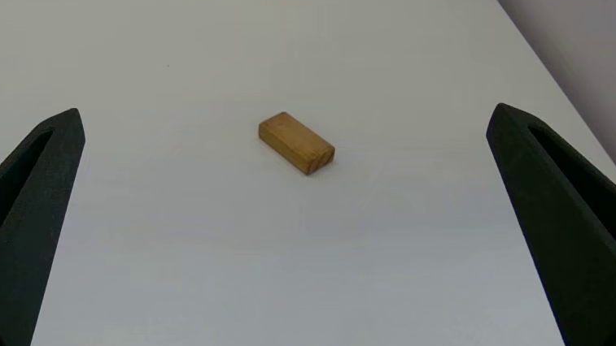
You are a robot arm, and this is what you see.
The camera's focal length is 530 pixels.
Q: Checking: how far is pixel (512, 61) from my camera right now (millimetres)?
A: 599
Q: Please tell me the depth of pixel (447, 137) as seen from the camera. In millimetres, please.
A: 492
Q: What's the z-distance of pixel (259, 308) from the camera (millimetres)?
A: 345
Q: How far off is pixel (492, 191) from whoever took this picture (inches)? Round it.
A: 18
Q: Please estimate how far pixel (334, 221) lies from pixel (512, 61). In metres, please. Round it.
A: 0.32
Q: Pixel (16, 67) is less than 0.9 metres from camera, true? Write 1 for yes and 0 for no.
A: 1
